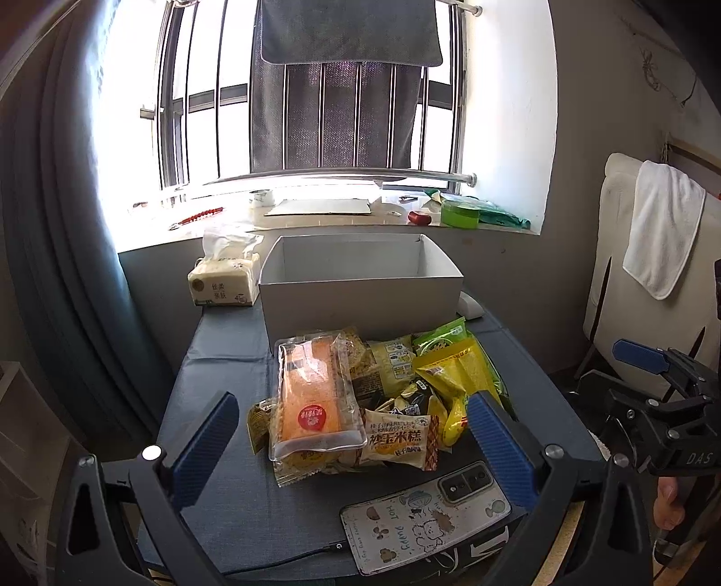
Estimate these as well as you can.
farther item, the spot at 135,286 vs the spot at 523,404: The spot at 135,286
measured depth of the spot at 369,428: 0.242 metres
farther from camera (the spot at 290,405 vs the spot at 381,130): The spot at 381,130
